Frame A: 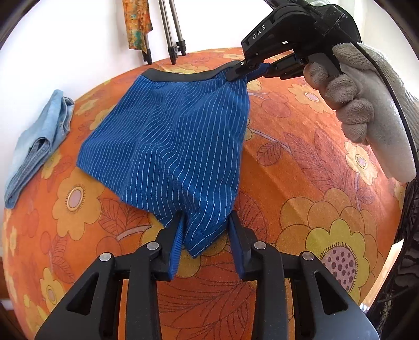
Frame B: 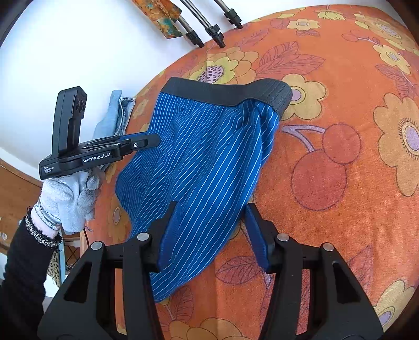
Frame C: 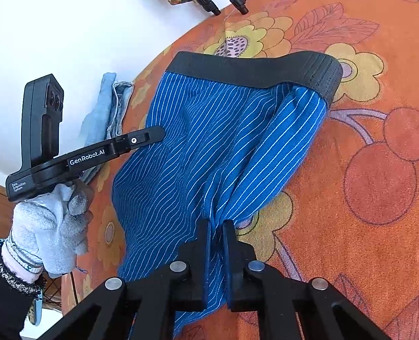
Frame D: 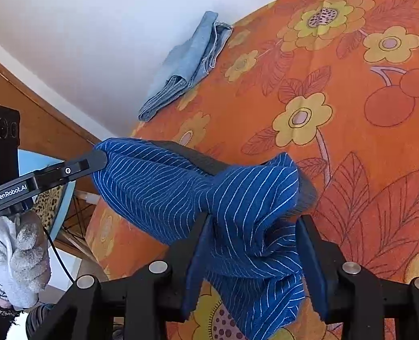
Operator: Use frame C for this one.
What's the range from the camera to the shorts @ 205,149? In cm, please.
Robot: 16.1 cm
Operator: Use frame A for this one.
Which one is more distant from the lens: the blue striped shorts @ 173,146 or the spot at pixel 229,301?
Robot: the blue striped shorts @ 173,146
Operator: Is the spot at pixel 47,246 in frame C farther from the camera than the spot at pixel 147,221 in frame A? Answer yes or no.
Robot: yes
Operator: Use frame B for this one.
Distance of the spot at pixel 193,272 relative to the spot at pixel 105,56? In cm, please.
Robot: 52.4 cm
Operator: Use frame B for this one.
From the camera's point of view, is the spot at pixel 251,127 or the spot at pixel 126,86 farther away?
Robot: the spot at pixel 126,86
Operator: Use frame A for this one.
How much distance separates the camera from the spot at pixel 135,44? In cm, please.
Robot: 29.0 cm
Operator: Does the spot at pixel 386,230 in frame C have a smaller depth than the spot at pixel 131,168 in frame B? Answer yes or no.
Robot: yes
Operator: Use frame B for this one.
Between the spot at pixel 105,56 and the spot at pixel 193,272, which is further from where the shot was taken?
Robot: the spot at pixel 105,56
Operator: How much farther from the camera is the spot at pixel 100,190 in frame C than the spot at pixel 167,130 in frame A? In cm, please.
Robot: 16.6 cm
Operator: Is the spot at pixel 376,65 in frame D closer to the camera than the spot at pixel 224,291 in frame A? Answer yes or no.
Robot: no
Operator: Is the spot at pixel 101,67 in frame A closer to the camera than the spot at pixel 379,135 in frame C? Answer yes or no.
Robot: no
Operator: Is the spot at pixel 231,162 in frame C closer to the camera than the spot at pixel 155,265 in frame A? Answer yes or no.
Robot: no
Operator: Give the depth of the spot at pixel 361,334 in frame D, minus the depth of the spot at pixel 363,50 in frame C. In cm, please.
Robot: -6.7 cm
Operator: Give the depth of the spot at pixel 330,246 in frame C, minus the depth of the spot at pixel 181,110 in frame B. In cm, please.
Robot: -12.0 cm
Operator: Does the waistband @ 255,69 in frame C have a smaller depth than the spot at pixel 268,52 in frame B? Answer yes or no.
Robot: yes
